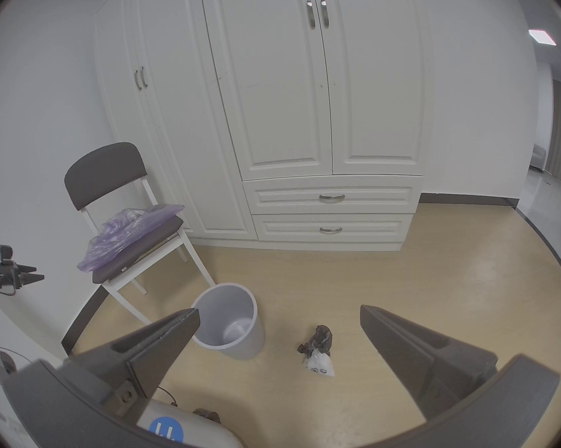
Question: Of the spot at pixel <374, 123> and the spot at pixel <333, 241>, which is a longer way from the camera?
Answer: That would be the spot at pixel <333, 241>.

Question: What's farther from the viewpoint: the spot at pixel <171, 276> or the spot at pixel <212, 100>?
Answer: The spot at pixel <171, 276>, by depth.

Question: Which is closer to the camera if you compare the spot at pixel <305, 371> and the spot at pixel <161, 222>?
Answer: Should be the spot at pixel <305, 371>.

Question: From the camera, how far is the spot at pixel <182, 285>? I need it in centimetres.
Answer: I'd say 87.8 cm.

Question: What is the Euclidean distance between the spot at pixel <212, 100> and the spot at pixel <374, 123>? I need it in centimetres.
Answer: approx 62.5 cm

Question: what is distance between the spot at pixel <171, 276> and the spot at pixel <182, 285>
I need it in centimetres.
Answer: They're about 14.0 cm apart.

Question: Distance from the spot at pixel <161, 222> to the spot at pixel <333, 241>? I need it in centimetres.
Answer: Straight line: 79.5 cm.

